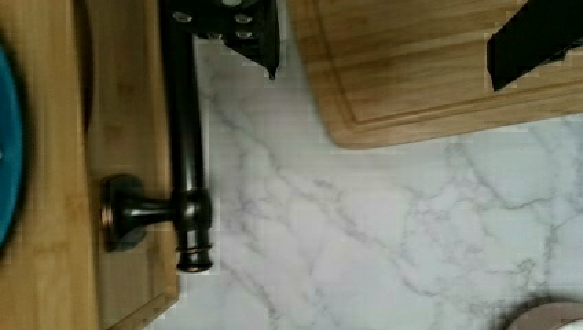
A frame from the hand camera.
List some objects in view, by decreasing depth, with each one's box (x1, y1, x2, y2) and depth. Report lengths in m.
1. wooden cutting board: [287, 0, 583, 148], 0.341 m
2. wooden drawer: [0, 0, 177, 330], 0.267 m
3. blue plate: [0, 47, 23, 246], 0.228 m

